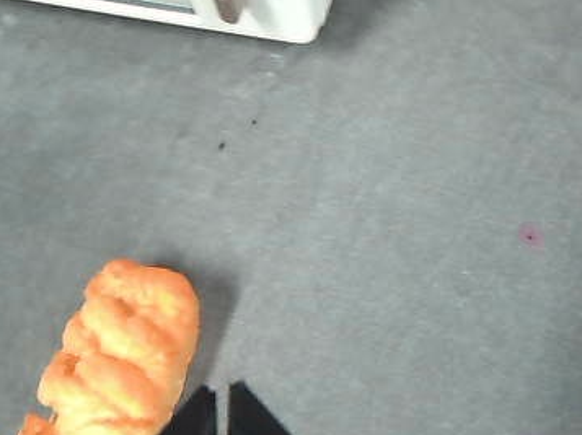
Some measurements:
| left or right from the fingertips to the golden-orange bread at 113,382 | Left |
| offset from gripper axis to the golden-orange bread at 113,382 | Left 0.045 m; down 0.100 m |
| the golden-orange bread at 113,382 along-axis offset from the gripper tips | 0.164 m |
